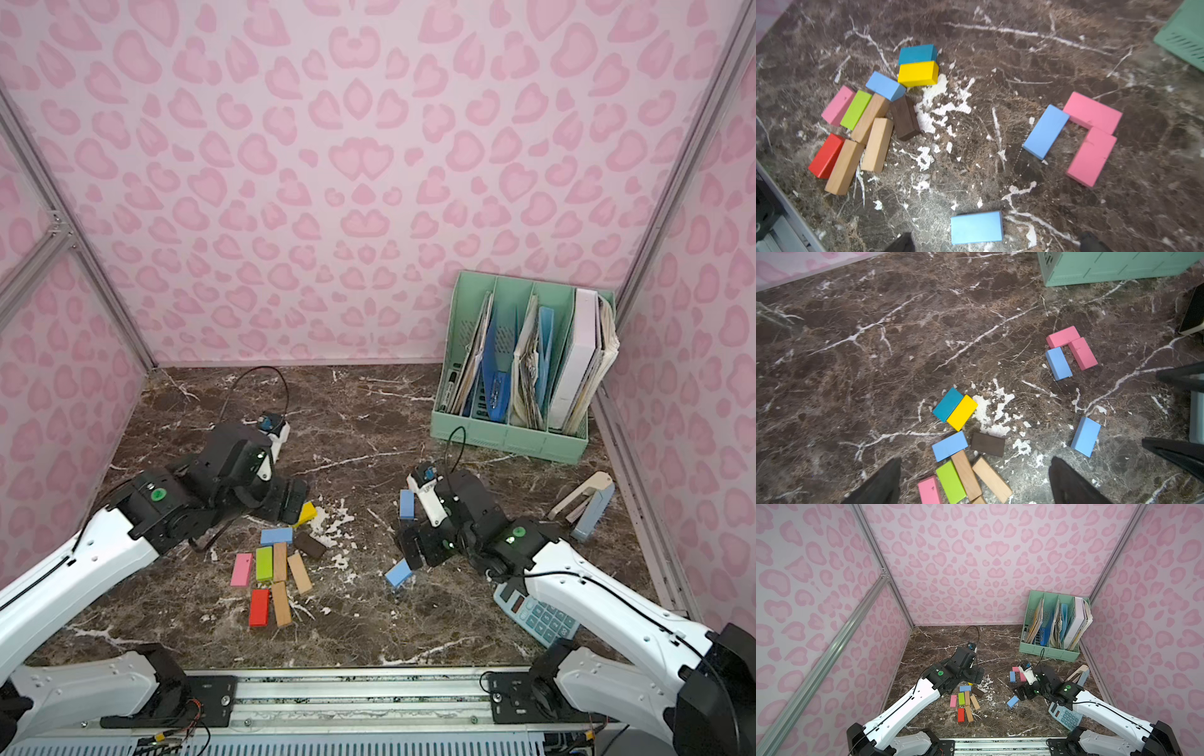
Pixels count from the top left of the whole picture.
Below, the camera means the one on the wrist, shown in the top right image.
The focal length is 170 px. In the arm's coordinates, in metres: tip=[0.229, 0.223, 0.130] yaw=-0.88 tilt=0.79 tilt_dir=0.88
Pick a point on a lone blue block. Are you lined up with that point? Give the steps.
Lone blue block: pixel (977, 227)
Spot straight below the gripper: (1014, 222)
Error right in the picture ≈ -0.041 m
Error up in the picture ≈ -0.005 m
Picture right, in the arm's axes = (cos(yaw), sin(yaw)) = (cos(-0.88), sin(-0.88)) = (0.637, -0.771)
Picture up, in the arm's axes = (-sin(yaw), cos(yaw)) = (0.771, 0.637)
Move = error right * picture right + error up * picture up = -0.041 * (0.637, -0.771) + (-0.005) * (0.771, 0.637) = (-0.030, 0.028) m
New position = tip + move = (0.229, 0.223) + (-0.030, 0.028) = (0.199, 0.251) m
Distance to move = sqrt((-0.030)^2 + 0.028^2) = 0.041 m
Lined up (within 0.02 m)? 0.041 >= 0.02, so no
